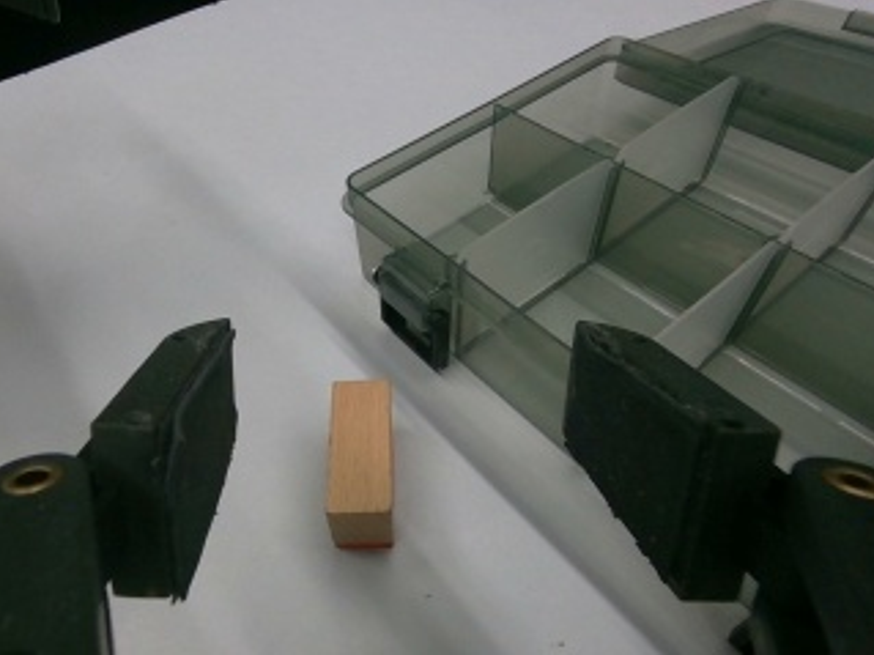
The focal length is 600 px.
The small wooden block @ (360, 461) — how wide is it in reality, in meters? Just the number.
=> 0.015
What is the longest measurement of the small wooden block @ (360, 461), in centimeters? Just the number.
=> 4.1
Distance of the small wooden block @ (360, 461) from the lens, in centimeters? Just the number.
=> 13.8
